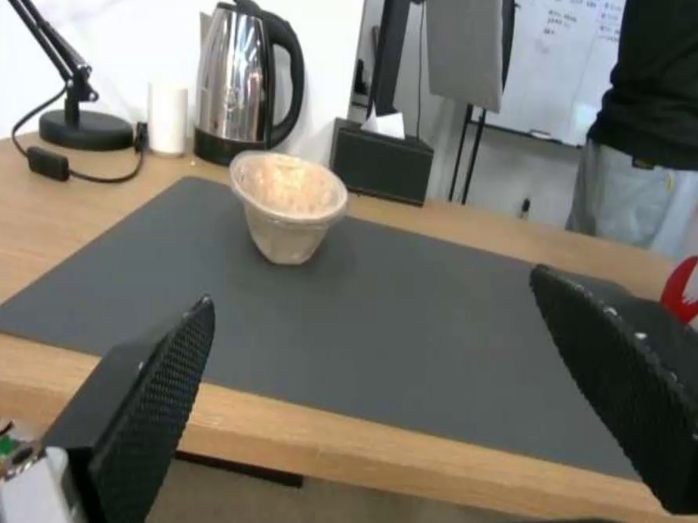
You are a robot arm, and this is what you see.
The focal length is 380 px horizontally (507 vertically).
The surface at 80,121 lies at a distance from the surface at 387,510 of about 43 inches.
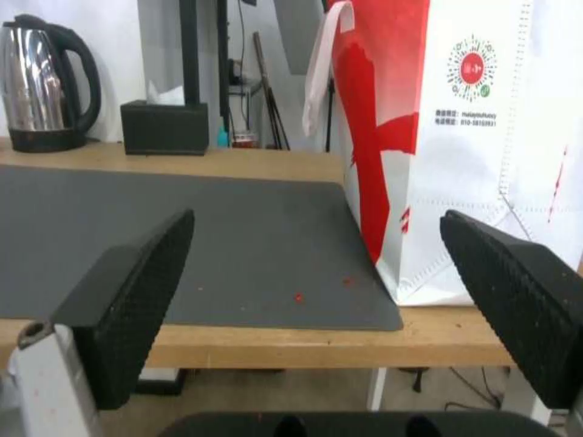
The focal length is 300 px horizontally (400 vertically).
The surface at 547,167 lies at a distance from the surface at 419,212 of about 5 inches.
